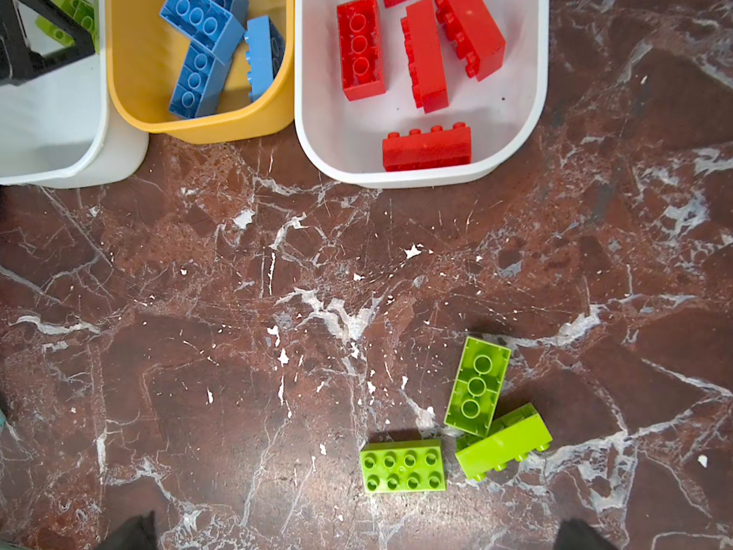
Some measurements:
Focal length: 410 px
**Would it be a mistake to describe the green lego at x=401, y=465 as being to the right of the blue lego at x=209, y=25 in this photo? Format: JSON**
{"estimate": "no"}

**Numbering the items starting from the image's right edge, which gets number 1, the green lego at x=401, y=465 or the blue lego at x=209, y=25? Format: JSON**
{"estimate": "the green lego"}

